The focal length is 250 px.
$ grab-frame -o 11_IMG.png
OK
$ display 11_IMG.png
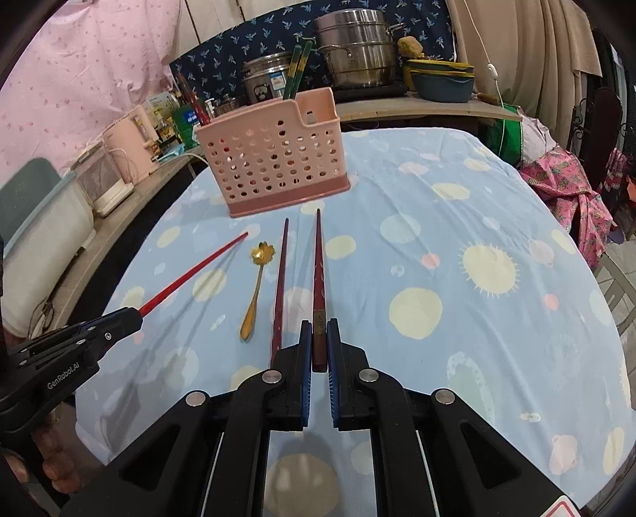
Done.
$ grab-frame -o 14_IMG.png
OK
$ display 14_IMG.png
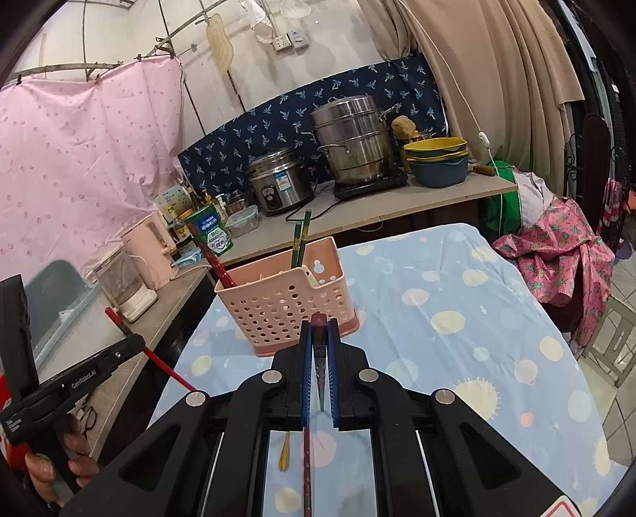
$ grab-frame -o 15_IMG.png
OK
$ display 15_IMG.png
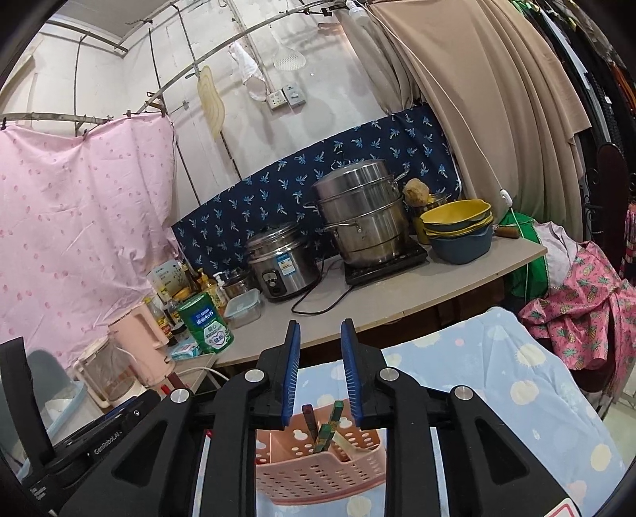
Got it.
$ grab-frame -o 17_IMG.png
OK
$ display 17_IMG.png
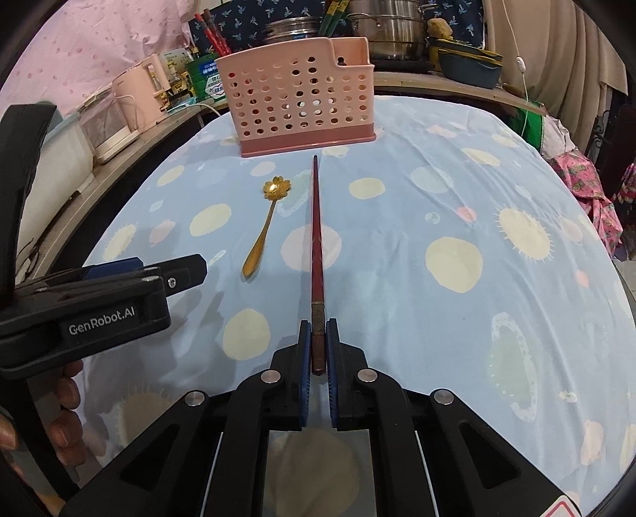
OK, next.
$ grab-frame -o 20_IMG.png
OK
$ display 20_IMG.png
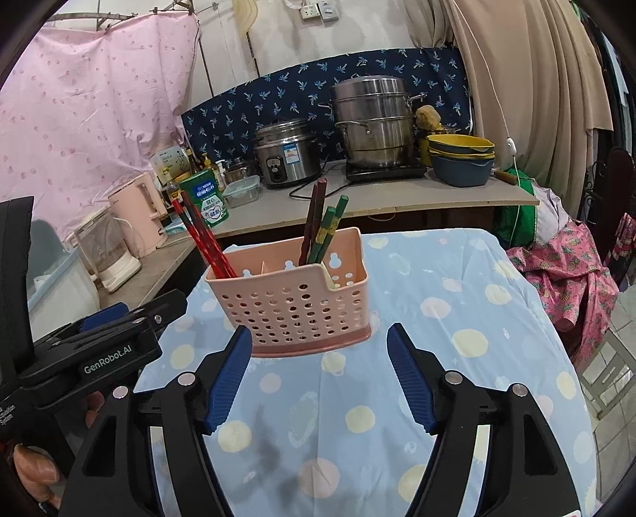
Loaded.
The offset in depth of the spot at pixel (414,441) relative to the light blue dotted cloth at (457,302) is -0.144 metres.
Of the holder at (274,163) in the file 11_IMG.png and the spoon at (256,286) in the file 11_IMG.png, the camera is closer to the spoon.
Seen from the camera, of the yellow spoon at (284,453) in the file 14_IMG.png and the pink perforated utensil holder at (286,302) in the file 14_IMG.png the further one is the pink perforated utensil holder.
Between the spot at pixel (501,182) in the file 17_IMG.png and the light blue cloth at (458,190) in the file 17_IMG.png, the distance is 0.071 metres.
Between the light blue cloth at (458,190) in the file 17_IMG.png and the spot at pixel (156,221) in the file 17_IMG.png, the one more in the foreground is the light blue cloth at (458,190) in the file 17_IMG.png.
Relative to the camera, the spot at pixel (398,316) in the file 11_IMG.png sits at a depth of 0.193 metres.
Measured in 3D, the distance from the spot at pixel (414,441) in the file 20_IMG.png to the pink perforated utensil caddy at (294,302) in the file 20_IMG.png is 0.211 metres.
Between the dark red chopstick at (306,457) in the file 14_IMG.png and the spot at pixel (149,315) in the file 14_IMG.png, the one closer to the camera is the dark red chopstick at (306,457) in the file 14_IMG.png.
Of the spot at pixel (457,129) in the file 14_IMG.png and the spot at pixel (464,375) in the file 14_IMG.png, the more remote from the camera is the spot at pixel (457,129) in the file 14_IMG.png.
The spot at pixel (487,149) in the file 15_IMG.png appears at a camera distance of 0.778 metres.
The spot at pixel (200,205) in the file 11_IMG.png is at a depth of 0.410 metres.
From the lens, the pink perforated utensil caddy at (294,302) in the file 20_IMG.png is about 0.279 metres away.
